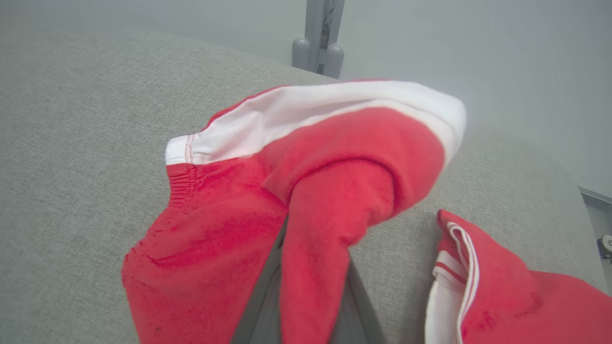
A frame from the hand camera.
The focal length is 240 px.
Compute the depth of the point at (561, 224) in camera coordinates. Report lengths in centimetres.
Approximately 24.5 centimetres.
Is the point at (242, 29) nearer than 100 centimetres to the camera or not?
Yes.
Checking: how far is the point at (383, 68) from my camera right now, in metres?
Approximately 0.502 metres.
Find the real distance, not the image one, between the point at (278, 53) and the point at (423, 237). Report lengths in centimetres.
Approximately 51.6 centimetres.
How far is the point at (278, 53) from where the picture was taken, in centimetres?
Approximately 53.7 centimetres.
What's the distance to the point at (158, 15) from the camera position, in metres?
Approximately 0.529 metres.
